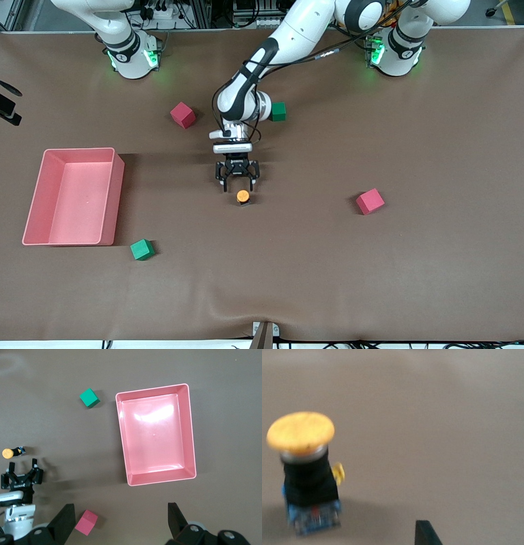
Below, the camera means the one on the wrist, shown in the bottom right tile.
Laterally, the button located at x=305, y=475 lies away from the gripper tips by 19 mm to the left.
